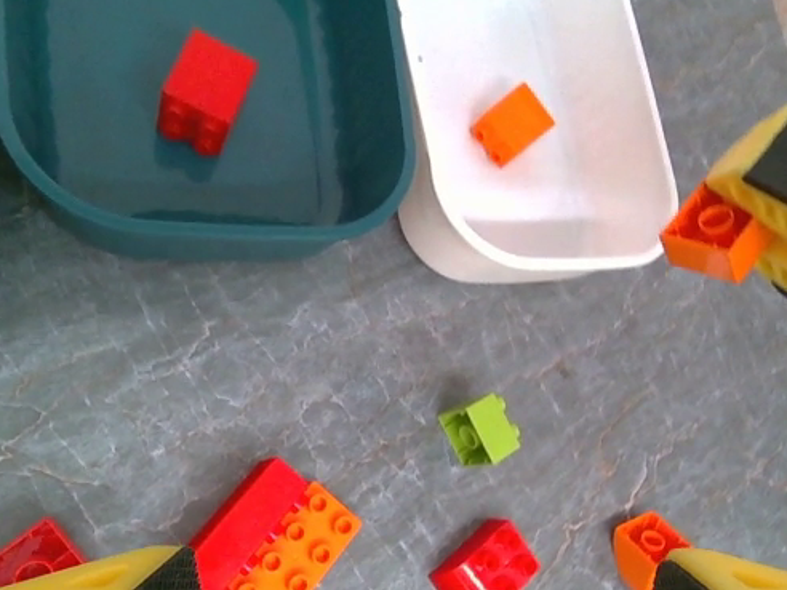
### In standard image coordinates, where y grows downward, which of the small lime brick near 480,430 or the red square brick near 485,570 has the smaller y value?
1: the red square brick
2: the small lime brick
2

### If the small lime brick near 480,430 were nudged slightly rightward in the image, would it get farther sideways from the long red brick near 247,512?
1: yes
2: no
1

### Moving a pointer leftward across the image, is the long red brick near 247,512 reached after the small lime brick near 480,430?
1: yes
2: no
1

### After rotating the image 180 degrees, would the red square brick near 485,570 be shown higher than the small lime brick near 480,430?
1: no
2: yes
2

